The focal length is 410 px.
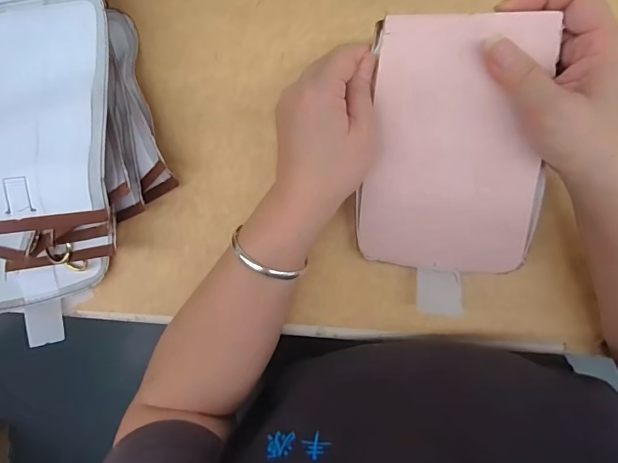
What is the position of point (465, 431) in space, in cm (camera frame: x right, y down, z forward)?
(8.7, 11.1, 25.7)

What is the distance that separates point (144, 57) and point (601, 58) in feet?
1.071

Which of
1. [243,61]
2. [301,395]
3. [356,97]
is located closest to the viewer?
[356,97]

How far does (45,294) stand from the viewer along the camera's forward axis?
34.3 cm

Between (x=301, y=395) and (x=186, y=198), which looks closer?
(x=301, y=395)

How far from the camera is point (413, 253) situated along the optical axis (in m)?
0.329

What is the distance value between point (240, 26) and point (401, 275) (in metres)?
0.250

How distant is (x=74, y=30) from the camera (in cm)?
28.0

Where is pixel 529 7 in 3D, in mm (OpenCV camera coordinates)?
(130, -135, 245)

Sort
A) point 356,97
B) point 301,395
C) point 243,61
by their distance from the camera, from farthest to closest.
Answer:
point 243,61
point 301,395
point 356,97

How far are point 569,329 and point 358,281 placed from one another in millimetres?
161

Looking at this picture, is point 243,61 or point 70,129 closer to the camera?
point 70,129

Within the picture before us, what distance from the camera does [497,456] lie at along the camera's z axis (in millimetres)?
243

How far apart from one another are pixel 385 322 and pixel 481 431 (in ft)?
0.341

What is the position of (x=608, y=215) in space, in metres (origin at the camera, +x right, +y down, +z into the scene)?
(0.183, -0.012, 0.272)

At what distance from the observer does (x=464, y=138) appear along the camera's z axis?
0.282m

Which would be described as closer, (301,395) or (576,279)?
(301,395)

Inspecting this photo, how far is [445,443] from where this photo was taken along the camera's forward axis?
0.253 m

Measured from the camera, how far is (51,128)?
27.0 centimetres

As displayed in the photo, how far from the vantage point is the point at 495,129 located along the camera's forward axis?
0.902 feet

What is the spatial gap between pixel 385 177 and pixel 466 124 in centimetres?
6.4

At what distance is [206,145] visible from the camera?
0.341m

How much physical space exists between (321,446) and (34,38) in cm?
34.8
